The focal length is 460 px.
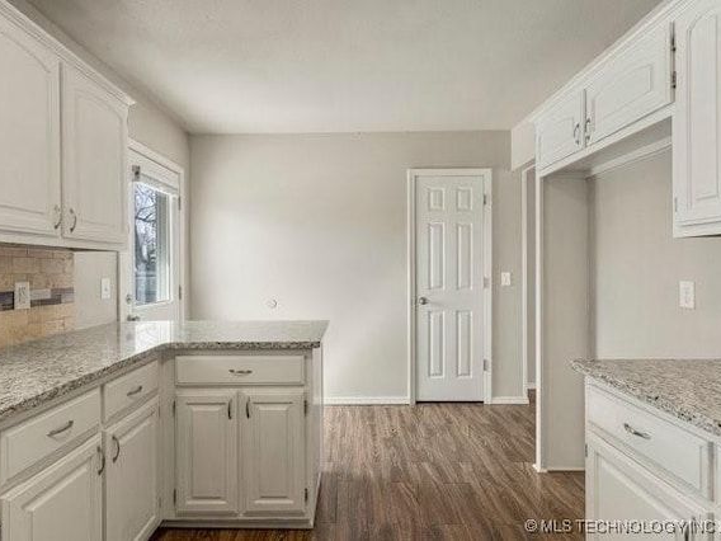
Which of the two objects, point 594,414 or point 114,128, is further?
point 114,128

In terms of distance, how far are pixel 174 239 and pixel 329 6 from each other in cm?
242

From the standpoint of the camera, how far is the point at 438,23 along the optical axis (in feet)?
7.42

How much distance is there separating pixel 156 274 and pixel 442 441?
248 centimetres

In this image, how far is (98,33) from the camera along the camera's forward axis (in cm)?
233

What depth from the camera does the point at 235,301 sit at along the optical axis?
4.09 metres

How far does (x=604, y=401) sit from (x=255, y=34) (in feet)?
7.55

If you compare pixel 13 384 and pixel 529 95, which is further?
pixel 529 95

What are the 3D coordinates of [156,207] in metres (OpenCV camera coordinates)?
(-1.58, -0.49, 3.50)

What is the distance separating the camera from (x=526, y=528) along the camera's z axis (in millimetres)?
2196

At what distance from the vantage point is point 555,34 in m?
2.40

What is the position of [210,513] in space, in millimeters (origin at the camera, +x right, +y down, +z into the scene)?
(-687, 1109, 2067)

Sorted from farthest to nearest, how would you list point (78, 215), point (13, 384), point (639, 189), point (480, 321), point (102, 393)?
point (480, 321) → point (639, 189) → point (78, 215) → point (102, 393) → point (13, 384)

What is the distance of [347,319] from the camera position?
409cm

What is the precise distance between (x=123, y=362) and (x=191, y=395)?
0.45 m

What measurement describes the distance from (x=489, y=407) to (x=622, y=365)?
2.45 meters

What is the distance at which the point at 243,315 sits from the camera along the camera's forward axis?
4.09m

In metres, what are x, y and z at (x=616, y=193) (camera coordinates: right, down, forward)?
(1.43, -0.43, 2.59)

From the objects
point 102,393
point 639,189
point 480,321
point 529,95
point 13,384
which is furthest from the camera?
point 480,321

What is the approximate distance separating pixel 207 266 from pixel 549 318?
112 inches

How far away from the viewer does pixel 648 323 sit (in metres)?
2.38

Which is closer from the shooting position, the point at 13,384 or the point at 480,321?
the point at 13,384

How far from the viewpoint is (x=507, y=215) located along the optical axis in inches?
161
